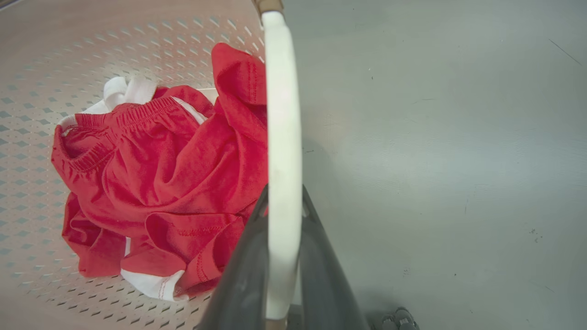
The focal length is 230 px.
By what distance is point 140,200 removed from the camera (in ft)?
0.552

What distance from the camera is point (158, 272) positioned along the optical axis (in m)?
0.182

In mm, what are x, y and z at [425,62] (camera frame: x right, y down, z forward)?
(181, -168, 307)

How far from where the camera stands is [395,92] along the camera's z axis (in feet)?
1.040

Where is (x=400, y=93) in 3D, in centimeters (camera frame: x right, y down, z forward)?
(14.8, -12.7, 31.5)

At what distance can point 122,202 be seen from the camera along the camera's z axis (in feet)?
0.566

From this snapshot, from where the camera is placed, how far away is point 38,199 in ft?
0.703

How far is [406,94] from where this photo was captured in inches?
12.38

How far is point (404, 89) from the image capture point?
31.4 centimetres

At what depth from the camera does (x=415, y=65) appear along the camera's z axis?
1.010 ft

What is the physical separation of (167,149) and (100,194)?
80mm

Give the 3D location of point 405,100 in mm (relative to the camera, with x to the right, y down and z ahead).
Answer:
(156, -117, 316)

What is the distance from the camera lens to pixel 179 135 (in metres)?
0.180
